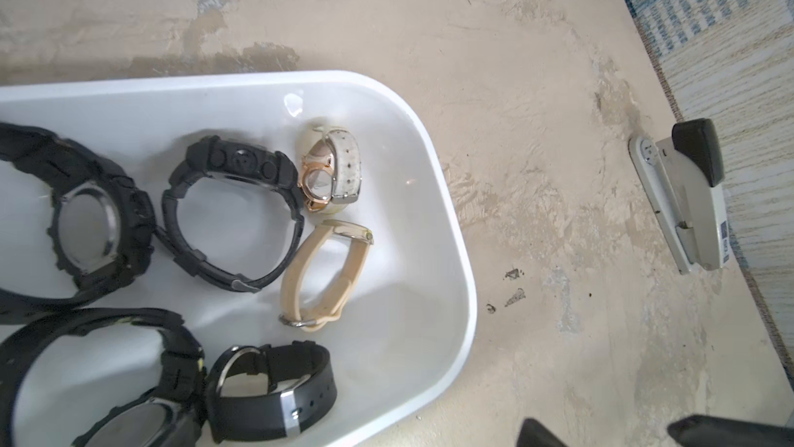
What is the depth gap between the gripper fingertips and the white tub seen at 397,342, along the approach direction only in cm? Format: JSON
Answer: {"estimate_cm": 10.3}
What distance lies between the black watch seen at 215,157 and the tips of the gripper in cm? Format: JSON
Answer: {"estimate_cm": 12.7}
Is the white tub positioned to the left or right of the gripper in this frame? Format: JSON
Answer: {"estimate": "right"}
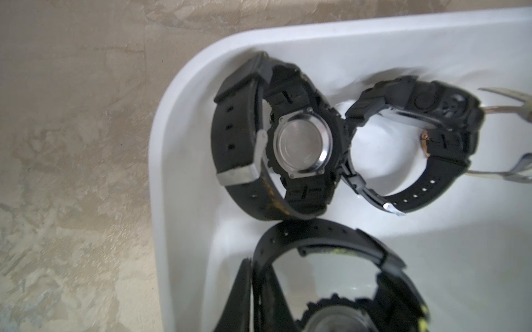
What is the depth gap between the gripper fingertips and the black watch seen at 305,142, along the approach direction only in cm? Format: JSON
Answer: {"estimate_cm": 4.2}
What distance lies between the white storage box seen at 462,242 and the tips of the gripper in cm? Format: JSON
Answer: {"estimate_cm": 16.5}
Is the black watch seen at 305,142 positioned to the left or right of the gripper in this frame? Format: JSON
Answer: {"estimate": "right"}
